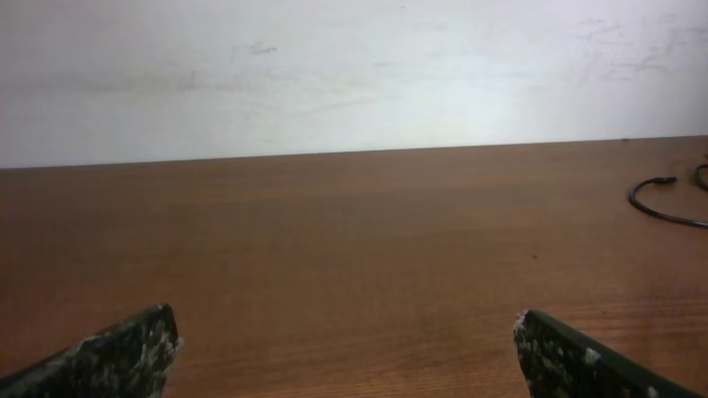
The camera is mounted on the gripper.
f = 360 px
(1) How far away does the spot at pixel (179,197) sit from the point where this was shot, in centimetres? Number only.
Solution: 49.2
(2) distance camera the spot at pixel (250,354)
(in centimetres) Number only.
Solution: 28.1
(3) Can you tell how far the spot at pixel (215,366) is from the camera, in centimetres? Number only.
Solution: 27.1
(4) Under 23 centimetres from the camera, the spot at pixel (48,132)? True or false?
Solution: False
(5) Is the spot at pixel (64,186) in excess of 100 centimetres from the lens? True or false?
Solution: False
